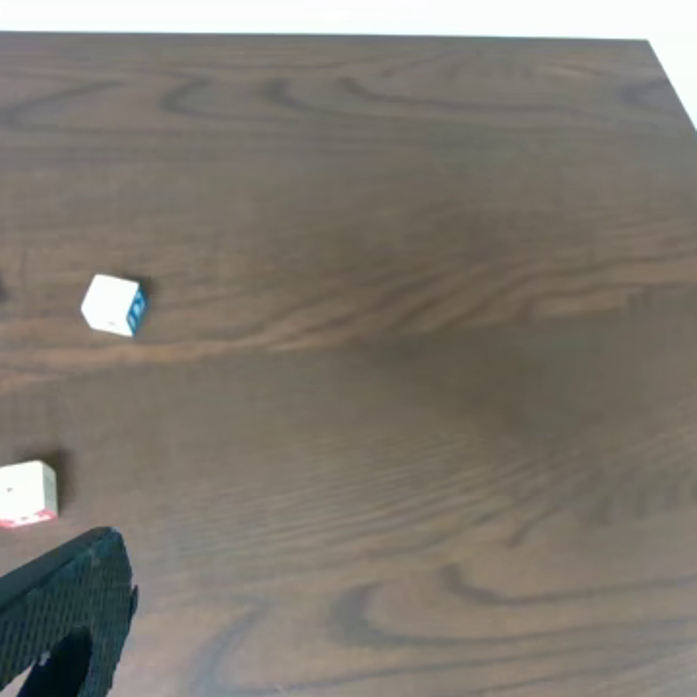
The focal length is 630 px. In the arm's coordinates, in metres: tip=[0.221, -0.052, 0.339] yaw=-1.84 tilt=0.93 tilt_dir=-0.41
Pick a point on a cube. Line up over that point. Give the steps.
Cube: pixel (113, 306)
Spot straight below the gripper: (317, 654)
Offset right in the image ≈ -0.163 m
Offset up in the image ≈ 0.214 m
Image right, in the arm's axes = (cos(yaw), sin(yaw)) = (cos(-1.84), sin(-1.84)) = (-0.266, -0.964)
Image up, in the arm's axes = (-sin(yaw), cos(yaw)) = (0.964, -0.266)
Move = offset right · image right + offset up · image up = -0.163 · (-0.266, -0.964) + 0.214 · (0.964, -0.266) = (0.250, 0.100) m
Target = tip + move = (0.221, -0.052) + (0.250, 0.100) = (0.471, 0.048) m
Distance to move = √(0.250² + 0.100²) = 0.269 m
Lined up before the move (within 0.02 m)? 0.269 ≥ 0.02, so no
